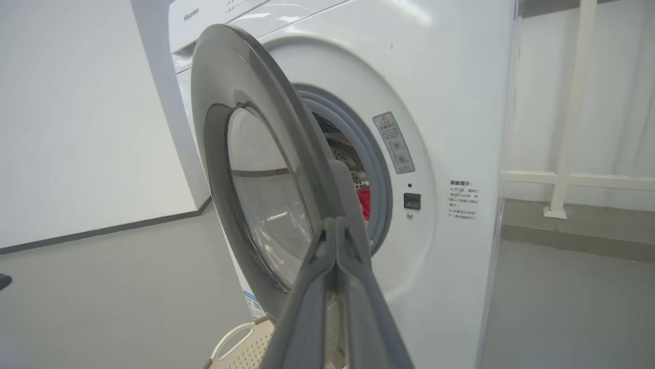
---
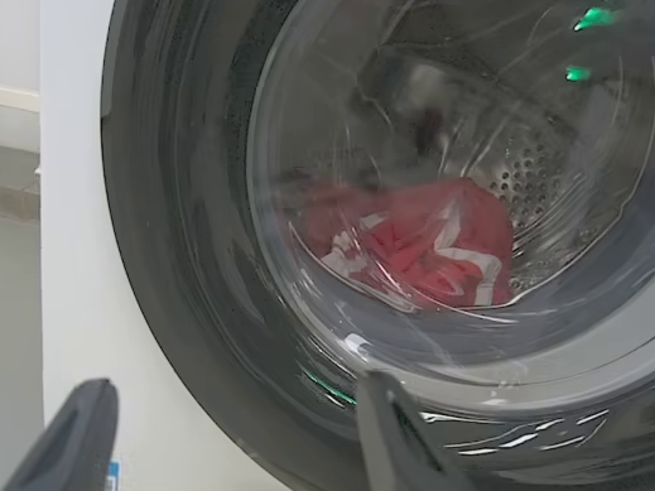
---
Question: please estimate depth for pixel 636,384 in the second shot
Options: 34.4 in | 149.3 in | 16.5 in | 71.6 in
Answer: 16.5 in

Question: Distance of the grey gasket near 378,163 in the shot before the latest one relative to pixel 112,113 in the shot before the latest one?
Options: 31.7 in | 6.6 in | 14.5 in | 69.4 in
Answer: 69.4 in

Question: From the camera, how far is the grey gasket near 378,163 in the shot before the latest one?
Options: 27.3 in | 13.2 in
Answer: 13.2 in

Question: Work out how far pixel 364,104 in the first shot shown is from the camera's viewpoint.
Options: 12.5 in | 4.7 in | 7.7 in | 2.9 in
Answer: 12.5 in

